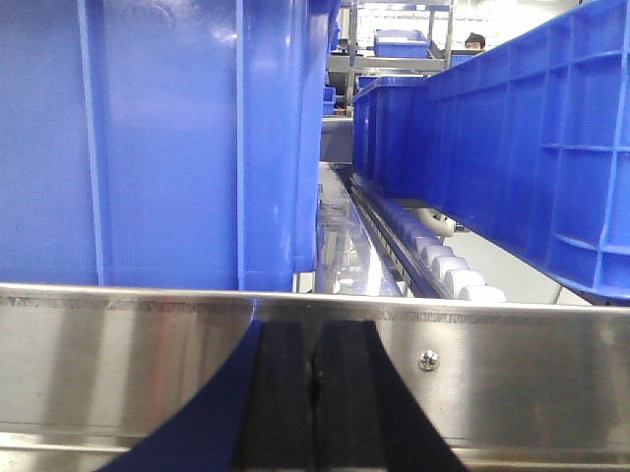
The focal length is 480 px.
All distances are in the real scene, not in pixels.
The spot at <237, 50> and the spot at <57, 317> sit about 0.149 m from each other.
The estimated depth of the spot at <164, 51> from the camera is 0.222 m.
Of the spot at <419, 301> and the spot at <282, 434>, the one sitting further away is the spot at <419, 301>.
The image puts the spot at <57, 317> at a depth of 0.227 m.
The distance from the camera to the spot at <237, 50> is 0.221 m.
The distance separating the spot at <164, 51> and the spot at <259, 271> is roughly 0.115 m.
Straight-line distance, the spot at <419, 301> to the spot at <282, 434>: 0.163 m.
